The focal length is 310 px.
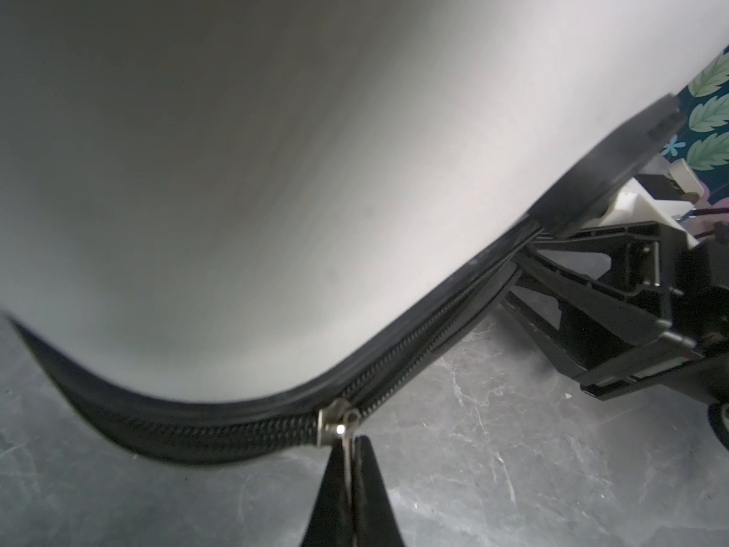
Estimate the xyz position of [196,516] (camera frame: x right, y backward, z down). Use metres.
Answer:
(-0.083, -0.147, 0.112)

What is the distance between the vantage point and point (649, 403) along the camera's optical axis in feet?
0.87

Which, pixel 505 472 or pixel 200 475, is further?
pixel 505 472

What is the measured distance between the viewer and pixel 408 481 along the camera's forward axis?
18.2 centimetres

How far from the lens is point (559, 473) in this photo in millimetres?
212

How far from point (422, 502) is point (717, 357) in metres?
0.17

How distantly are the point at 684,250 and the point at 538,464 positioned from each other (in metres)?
0.15

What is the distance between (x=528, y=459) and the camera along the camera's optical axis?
21.0cm

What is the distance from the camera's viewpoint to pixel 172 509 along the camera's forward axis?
14.6 cm

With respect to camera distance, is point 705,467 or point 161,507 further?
point 705,467

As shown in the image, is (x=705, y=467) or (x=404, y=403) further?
(x=705, y=467)

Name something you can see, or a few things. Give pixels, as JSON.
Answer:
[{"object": "silver slider", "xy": [331, 422]}]

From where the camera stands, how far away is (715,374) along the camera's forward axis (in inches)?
6.40

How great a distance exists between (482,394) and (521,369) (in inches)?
1.76

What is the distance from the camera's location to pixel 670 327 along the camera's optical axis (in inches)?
5.92

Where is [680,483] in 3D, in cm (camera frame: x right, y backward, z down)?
(24.3, -23.7, 15.0)

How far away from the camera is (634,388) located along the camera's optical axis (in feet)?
0.64

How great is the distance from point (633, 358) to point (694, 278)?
51 millimetres
